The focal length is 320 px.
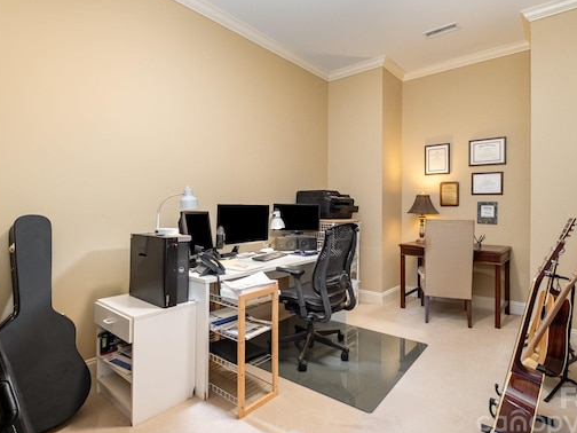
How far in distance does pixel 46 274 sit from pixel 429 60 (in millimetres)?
4327

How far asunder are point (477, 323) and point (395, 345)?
109 centimetres

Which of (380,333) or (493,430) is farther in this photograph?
(380,333)

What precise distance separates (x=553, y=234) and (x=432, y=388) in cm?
185

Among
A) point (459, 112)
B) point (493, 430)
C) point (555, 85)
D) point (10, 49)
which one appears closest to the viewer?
point (493, 430)

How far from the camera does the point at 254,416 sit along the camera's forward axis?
1944 millimetres

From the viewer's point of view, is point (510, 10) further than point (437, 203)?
No

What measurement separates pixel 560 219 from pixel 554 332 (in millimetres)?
1443

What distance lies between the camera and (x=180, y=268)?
2091mm

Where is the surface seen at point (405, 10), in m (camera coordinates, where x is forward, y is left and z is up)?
(2.90, -1.09, 1.90)

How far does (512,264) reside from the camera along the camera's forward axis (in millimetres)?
3560

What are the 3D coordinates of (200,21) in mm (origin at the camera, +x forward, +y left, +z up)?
(2937, 773, 1746)

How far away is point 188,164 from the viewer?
2.87 m

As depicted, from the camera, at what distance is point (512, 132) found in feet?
11.5

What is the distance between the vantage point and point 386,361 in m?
2.54

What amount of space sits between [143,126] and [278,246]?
1651mm

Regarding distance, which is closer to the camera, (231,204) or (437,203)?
(231,204)

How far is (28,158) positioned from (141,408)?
5.34ft

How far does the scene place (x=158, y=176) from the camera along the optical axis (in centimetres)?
267

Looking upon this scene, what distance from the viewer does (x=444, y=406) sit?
76.2 inches

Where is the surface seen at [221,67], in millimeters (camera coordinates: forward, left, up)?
(3108, 624, 1418)

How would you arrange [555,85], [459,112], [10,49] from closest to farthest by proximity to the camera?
1. [10,49]
2. [555,85]
3. [459,112]

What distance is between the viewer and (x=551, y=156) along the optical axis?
274 cm
